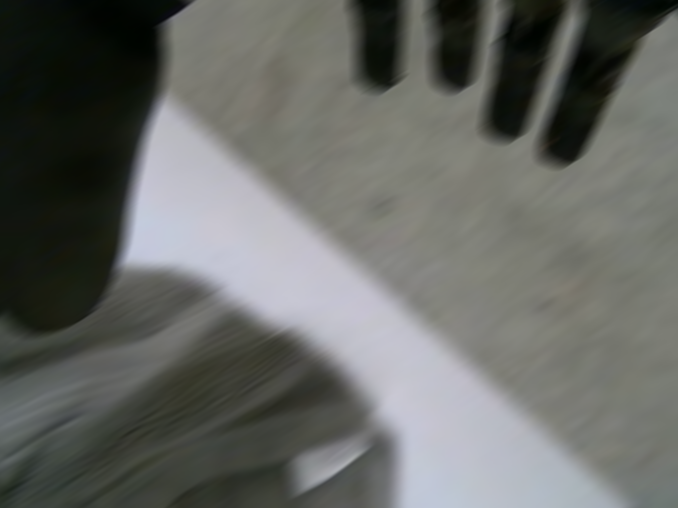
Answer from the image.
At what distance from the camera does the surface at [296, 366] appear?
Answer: 376 millimeters
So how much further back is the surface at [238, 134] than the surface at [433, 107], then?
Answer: 91 millimeters
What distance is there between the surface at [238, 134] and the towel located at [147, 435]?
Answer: 424 millimeters
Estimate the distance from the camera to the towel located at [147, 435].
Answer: 249 millimeters
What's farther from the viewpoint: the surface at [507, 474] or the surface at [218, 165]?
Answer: the surface at [218, 165]
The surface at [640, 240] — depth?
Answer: 465 millimeters
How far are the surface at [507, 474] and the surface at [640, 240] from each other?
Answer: 251 millimeters
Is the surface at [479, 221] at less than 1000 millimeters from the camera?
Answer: yes
